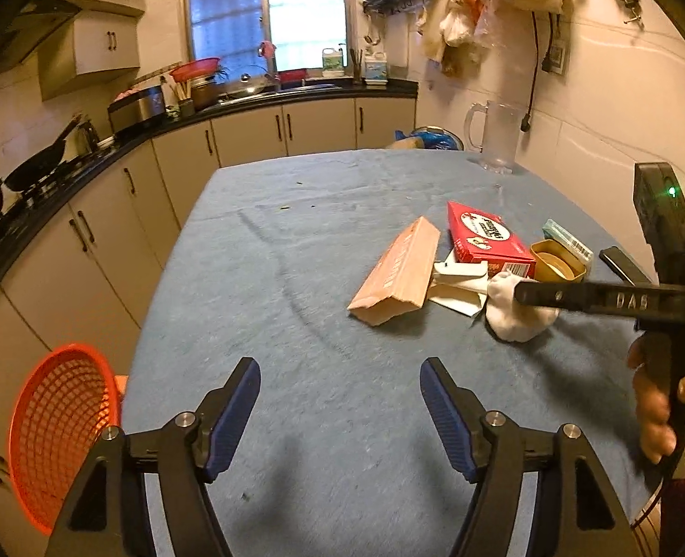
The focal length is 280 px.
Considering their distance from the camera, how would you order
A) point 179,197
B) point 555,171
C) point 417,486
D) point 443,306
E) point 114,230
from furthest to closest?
point 179,197 > point 114,230 > point 555,171 > point 443,306 > point 417,486

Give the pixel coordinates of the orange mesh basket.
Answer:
[63, 432]

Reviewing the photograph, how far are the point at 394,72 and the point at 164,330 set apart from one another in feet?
6.069

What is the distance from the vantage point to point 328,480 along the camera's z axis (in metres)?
0.131

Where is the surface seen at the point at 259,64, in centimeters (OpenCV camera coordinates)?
(-56.4, -148.0, 146.3)

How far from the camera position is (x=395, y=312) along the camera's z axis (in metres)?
0.201

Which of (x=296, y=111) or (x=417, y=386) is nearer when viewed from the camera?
(x=417, y=386)

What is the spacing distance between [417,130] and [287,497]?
3.753ft

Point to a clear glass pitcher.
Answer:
[499,133]

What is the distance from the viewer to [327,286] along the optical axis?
0.830ft

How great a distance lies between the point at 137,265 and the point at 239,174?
2.916ft

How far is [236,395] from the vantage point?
0.090 m

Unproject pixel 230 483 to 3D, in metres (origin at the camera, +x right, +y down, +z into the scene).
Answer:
(-0.066, 0.121, 0.125)

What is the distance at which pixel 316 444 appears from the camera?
14.8 cm

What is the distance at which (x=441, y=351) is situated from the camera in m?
0.197

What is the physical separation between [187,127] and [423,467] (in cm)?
157.7

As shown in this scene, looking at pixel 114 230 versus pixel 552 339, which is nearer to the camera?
pixel 552 339

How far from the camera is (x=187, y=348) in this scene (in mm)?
199

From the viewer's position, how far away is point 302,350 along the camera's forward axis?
7.93 inches

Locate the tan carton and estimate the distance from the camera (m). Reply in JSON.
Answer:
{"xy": [398, 276], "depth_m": 0.200}
